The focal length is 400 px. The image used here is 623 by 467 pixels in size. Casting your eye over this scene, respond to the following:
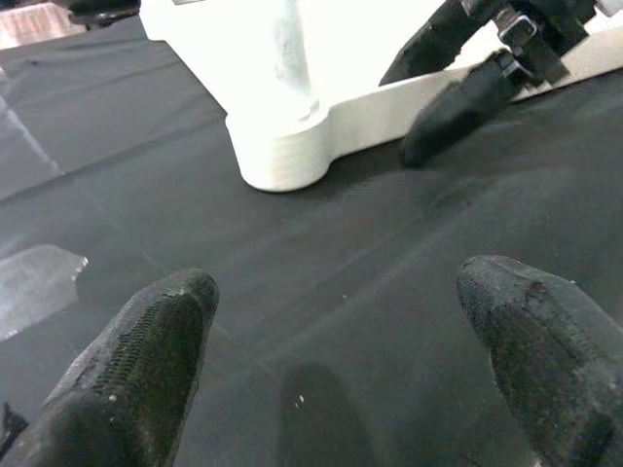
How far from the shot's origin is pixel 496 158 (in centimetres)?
24.9

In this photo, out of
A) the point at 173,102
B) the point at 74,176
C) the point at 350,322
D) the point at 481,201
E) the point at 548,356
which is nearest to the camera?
the point at 548,356

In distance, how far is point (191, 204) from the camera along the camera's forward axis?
0.241 metres

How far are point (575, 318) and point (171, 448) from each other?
0.073 meters

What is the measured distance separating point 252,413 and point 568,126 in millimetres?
274

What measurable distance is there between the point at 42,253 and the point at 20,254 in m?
0.013

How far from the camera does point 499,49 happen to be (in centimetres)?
20.2

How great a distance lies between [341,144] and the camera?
23.9 centimetres

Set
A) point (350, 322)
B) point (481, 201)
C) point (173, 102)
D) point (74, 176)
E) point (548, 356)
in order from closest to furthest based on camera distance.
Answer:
point (548, 356), point (350, 322), point (481, 201), point (74, 176), point (173, 102)

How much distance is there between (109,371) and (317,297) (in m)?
0.122

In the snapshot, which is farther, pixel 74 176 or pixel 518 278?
pixel 74 176

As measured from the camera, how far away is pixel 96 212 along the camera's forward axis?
0.806 feet

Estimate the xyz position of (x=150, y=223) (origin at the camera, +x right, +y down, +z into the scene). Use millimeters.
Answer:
(-96, -5, 233)

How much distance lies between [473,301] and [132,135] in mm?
303

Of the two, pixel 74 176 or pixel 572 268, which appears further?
pixel 74 176

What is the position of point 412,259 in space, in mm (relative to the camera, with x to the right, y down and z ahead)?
(47, 13, 193)

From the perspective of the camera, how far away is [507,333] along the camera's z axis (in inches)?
3.14

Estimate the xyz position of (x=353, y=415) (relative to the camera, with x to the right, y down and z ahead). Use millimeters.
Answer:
(14, 64, 139)

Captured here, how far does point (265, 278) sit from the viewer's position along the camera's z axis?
0.627ft

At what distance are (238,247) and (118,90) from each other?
0.921ft

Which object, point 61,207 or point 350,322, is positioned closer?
point 350,322

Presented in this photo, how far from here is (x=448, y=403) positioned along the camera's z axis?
14.0cm

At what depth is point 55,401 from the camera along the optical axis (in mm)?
57
